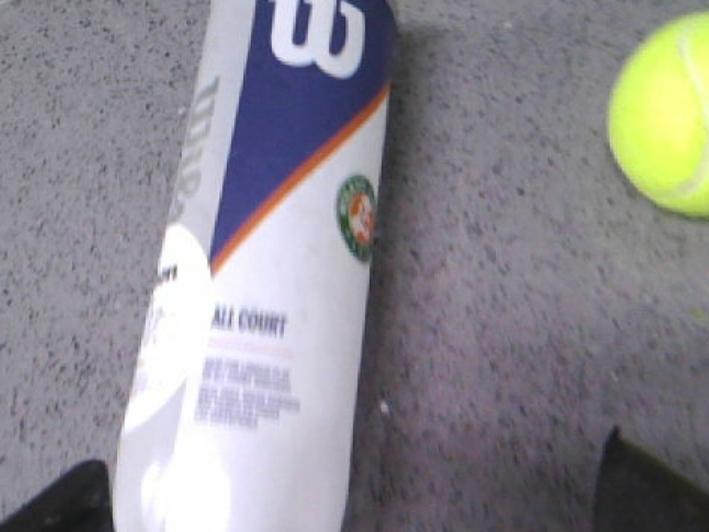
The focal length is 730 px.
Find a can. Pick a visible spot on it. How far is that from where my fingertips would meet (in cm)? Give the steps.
Where the fingertips would meet: pixel (355, 504), depth ≈ 11.7 cm
Can: pixel (236, 432), depth ≈ 20.7 cm
Ahead = object depth − fingertip depth = 20.7 − 11.7 = 9.0 cm
Right of the fingertips ≈ -3.3 cm
Down from the fingertips ≈ 0.4 cm
Straight-line distance = √(ahead² + right² + down²) = √(9.0² + (-3.3)² + 0.4²) = 9.6 cm
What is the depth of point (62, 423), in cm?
28.2
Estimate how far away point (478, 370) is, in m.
0.26
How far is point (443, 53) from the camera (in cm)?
31.1
